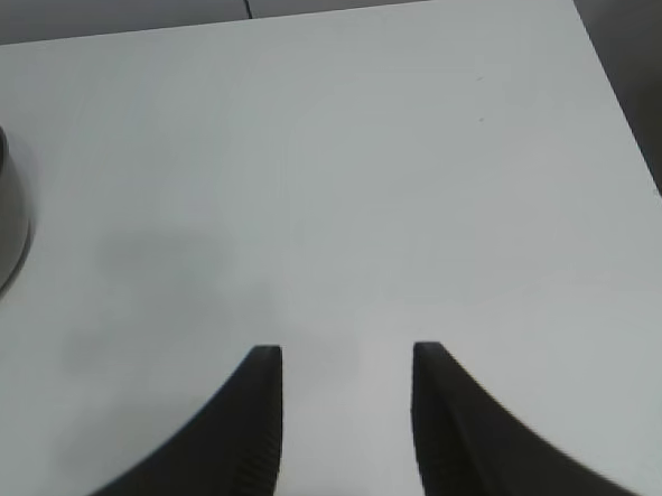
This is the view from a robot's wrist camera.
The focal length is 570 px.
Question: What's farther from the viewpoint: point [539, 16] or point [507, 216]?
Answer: point [539, 16]

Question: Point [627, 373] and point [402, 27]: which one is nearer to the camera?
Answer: point [627, 373]

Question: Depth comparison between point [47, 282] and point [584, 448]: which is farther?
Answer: point [47, 282]

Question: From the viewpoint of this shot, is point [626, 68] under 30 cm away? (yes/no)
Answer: no

